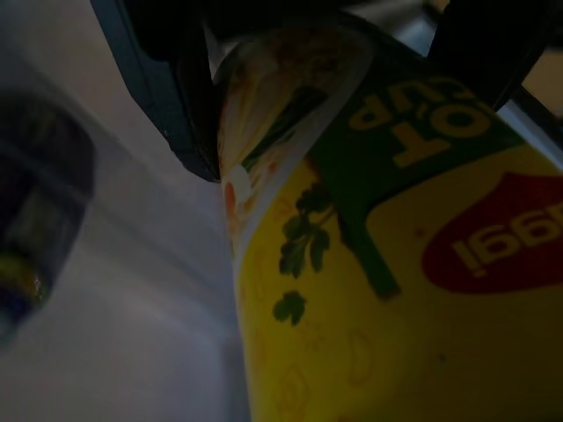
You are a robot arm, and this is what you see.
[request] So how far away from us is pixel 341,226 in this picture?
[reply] 2.4 inches from the camera.
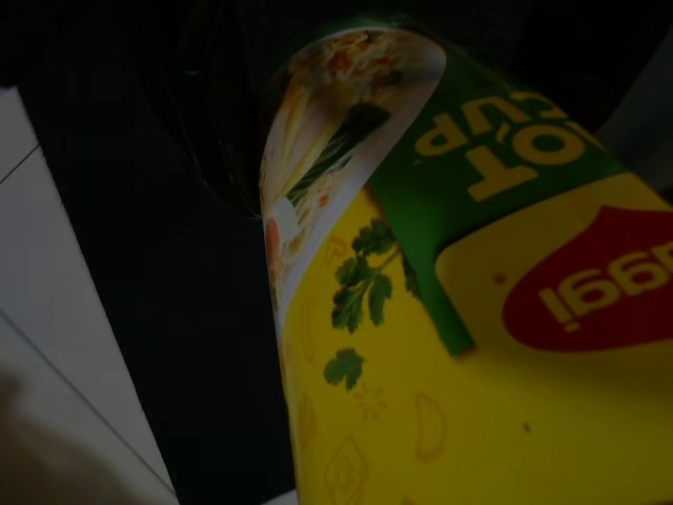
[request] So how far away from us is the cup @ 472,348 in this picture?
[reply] 2.0 inches from the camera.
